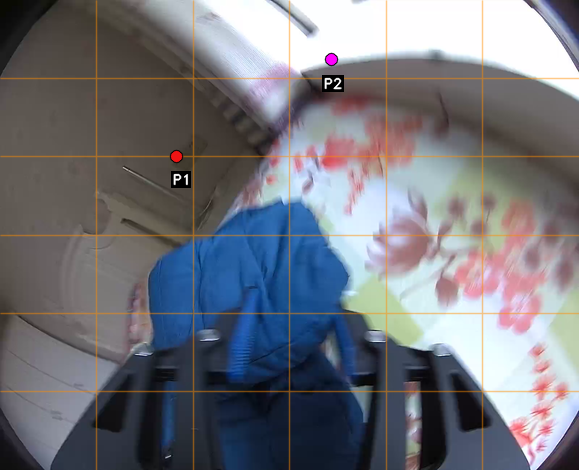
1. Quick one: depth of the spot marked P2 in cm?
The spot marked P2 sits about 19.3 cm away.
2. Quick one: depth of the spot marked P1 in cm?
Maybe 87.5 cm.
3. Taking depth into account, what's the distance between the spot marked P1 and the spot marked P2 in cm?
~90.3 cm
